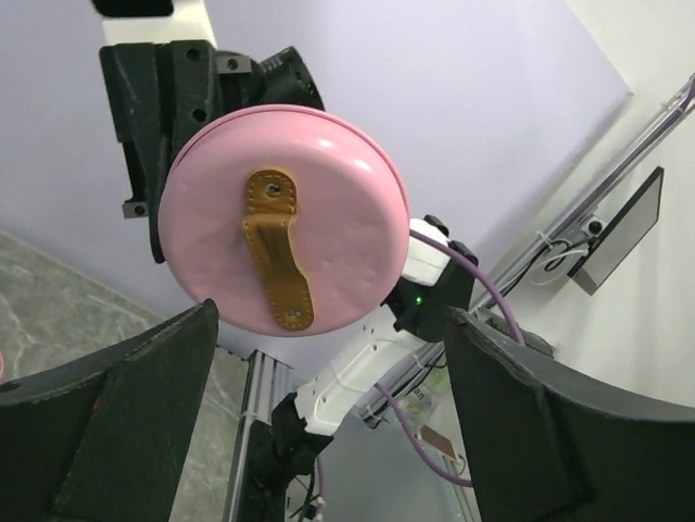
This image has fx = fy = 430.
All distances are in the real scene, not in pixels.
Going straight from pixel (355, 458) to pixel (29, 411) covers 847 mm.
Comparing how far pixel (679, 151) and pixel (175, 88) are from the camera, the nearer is pixel (175, 88).
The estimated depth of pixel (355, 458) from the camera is 828 mm.
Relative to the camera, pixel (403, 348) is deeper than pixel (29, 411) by 458 mm.
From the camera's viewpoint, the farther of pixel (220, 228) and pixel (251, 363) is pixel (251, 363).
